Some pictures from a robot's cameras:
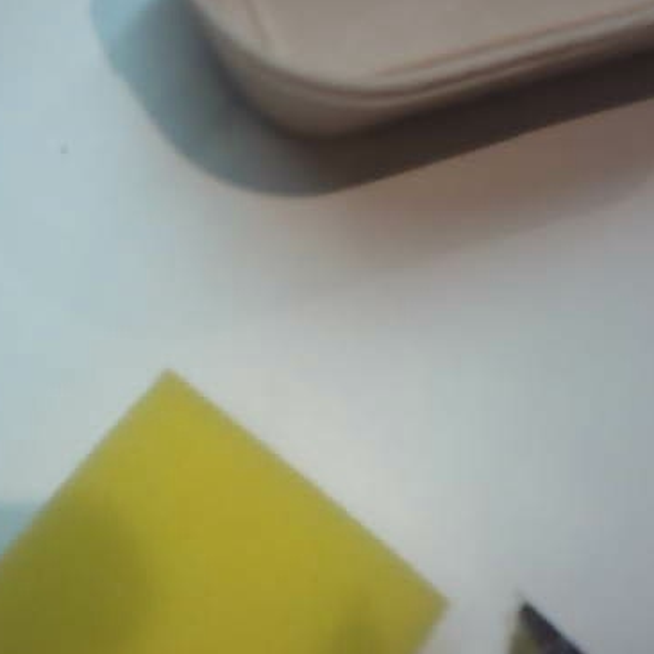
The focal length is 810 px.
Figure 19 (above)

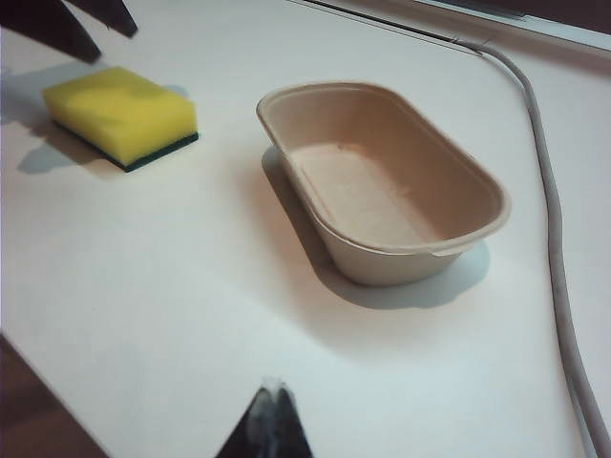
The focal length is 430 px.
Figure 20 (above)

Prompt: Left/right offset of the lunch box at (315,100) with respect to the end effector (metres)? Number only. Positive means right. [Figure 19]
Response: 0.017

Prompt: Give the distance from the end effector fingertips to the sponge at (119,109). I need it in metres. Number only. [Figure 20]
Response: 0.295

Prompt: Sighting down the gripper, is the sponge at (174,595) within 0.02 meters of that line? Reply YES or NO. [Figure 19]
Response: NO

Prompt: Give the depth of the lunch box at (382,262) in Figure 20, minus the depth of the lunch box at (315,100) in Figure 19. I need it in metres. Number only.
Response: 0.047

